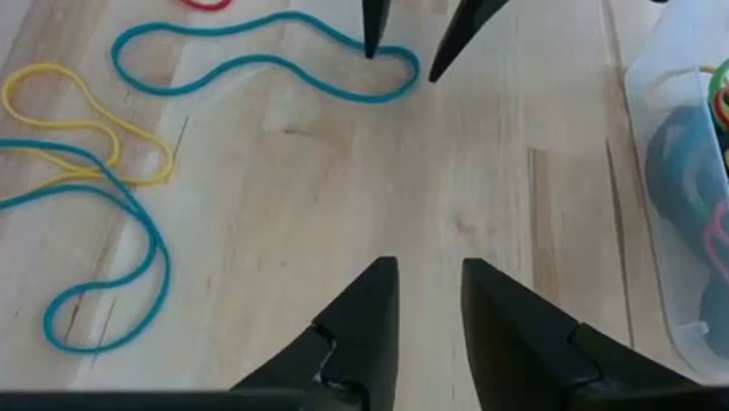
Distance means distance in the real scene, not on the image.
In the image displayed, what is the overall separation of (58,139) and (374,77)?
148 millimetres

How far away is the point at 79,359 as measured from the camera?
0.647 ft

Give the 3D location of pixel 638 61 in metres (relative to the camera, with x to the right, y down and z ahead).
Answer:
(0.160, -0.084, 0.293)

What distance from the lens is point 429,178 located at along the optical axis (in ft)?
0.805

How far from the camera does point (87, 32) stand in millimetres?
258

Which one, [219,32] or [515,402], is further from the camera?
[219,32]

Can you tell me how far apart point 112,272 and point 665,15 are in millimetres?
338

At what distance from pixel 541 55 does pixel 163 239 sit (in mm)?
218

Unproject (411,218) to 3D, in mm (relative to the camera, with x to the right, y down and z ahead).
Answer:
(22, 6, 236)

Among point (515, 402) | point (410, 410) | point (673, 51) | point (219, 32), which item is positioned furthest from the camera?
point (673, 51)

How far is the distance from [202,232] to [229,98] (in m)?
0.069

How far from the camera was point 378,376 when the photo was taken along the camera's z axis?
0.207 feet

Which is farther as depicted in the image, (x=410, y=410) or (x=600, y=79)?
(x=600, y=79)

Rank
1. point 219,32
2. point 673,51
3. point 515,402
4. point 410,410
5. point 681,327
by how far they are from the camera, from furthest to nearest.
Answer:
point 673,51 → point 219,32 → point 681,327 → point 410,410 → point 515,402

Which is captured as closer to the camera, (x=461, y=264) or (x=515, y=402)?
(x=515, y=402)

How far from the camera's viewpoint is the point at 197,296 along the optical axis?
0.211 m

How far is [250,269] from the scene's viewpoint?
0.716 feet

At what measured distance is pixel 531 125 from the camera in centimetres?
26.5

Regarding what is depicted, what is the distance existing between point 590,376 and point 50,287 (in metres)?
0.208

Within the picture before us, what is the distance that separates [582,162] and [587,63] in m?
0.068

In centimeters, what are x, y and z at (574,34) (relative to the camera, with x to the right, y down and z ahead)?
(12.3, -10.0, 29.6)

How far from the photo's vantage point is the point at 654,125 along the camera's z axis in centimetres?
27.3

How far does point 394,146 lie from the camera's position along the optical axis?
0.823 feet
